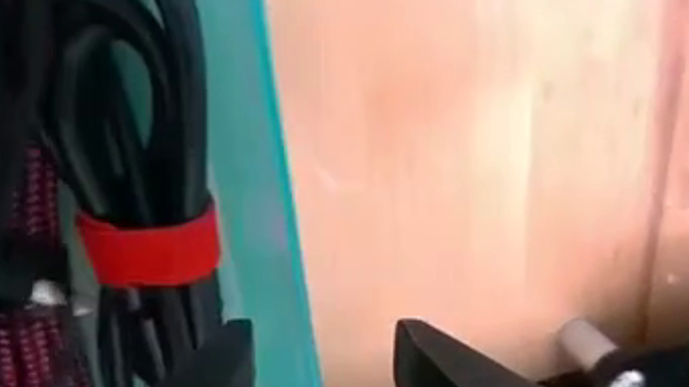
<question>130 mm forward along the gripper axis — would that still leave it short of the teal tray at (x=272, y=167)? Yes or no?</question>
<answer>No.</answer>
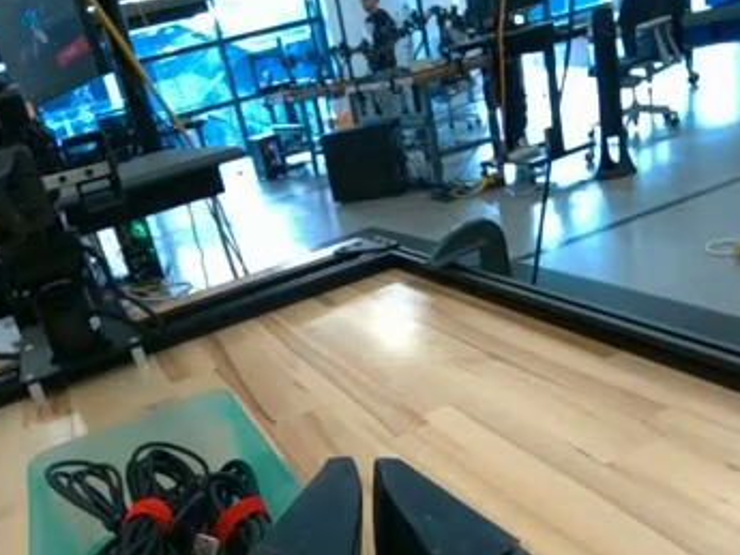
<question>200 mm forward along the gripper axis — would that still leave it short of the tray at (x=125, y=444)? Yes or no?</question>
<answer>Yes.</answer>
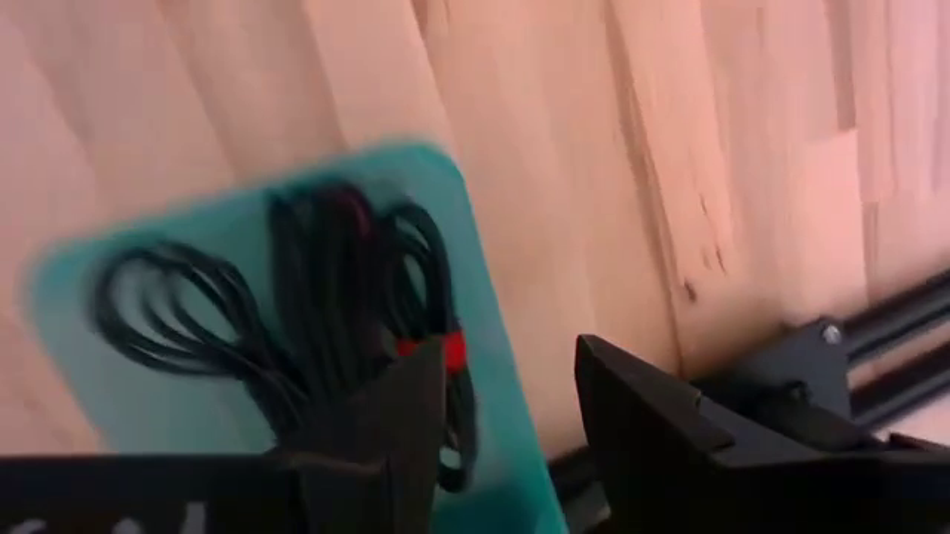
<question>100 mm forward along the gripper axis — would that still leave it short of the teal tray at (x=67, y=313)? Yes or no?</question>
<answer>No.</answer>
